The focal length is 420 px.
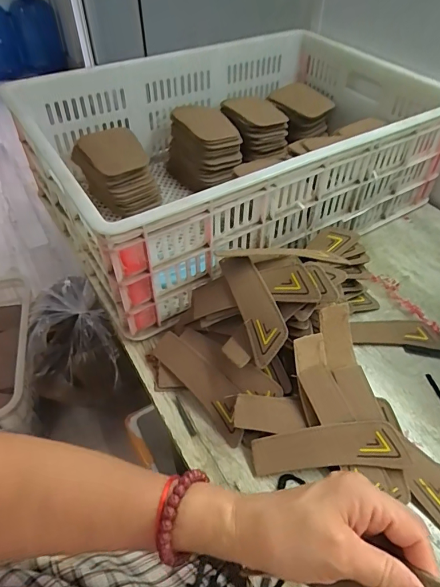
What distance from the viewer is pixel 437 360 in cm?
52.4

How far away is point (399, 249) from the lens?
0.691 meters

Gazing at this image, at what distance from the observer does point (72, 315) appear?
3.208ft

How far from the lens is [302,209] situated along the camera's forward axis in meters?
0.577

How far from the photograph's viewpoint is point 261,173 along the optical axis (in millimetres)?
473

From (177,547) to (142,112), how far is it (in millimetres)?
846

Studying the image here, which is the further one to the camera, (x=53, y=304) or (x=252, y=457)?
(x=53, y=304)

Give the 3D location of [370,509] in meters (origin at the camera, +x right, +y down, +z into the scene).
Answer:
(0.087, 0.126, 0.239)

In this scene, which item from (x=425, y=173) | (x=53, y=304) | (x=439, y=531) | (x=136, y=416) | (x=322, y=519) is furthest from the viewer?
(x=53, y=304)

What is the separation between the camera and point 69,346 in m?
0.921

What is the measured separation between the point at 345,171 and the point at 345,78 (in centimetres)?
40.4

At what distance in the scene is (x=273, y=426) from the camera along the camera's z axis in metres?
0.437

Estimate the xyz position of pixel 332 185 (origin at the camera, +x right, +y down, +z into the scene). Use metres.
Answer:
(0.157, -0.151, 0.581)

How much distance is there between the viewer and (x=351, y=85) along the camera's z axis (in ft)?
2.855

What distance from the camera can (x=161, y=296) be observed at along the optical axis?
51.9 centimetres

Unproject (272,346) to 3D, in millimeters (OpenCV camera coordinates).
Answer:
(55, 56, 433)

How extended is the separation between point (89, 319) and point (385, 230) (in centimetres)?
67.2

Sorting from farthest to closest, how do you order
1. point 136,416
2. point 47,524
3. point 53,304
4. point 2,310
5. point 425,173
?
point 2,310 → point 53,304 → point 136,416 → point 425,173 → point 47,524

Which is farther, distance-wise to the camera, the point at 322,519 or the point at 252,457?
the point at 252,457

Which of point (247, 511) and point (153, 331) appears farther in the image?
point (153, 331)

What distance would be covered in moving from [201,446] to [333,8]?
2.899ft

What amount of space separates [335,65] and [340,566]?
2.914 feet

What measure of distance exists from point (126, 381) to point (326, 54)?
80.0 cm
